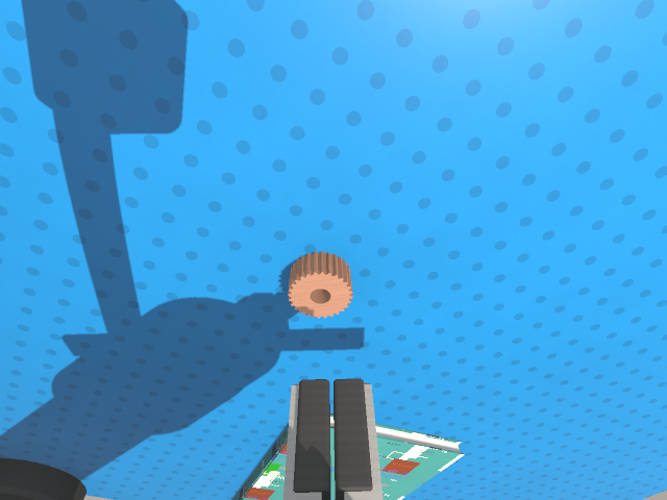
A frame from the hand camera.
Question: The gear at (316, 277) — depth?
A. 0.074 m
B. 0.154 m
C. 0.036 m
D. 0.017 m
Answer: B. 0.154 m

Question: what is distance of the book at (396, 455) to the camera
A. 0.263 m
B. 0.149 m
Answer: A. 0.263 m

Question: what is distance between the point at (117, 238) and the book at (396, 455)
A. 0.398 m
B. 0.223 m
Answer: B. 0.223 m

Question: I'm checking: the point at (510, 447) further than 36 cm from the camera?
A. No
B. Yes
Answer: A. No

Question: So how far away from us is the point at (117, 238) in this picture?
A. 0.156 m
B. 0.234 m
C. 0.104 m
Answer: A. 0.156 m

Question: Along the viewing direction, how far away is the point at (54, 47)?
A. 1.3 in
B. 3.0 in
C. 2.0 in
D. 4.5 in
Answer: D. 4.5 in

